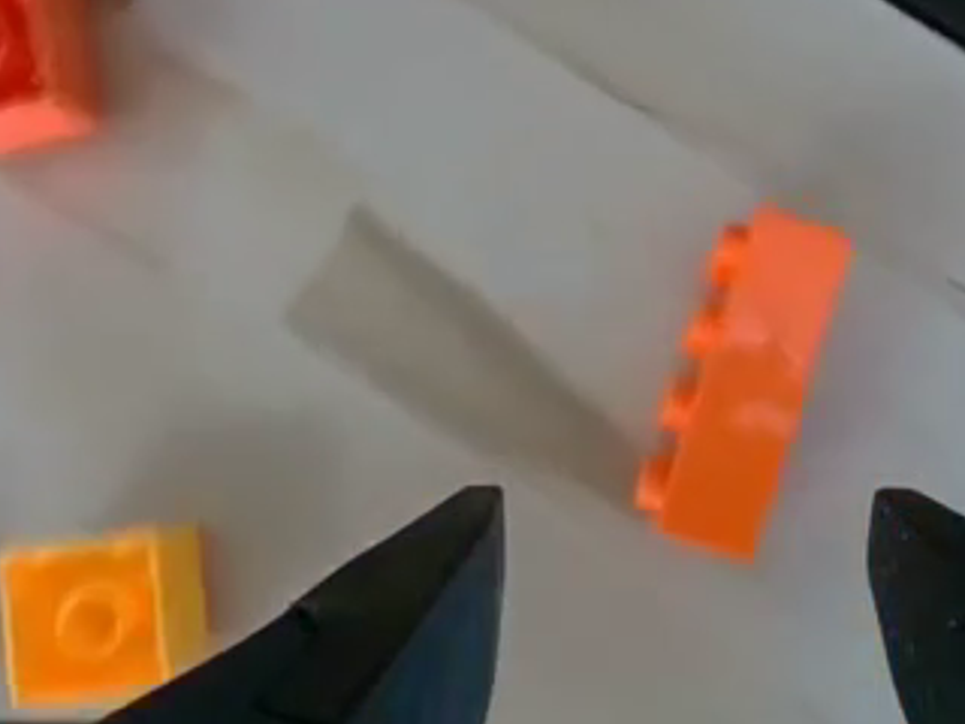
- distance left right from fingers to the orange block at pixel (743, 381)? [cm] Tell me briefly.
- Looks like 1.4 centimeters right.
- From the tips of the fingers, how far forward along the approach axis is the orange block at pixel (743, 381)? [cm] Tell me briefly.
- 7.8 centimeters forward.
